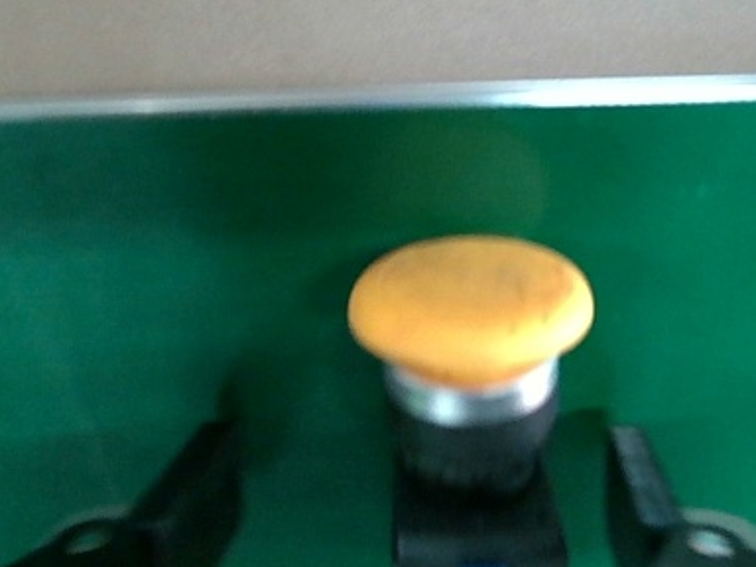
The sideways and vertical offset from the gripper's axis to the yellow-orange button located at <459, 310> is 1 cm right and 4 cm up.
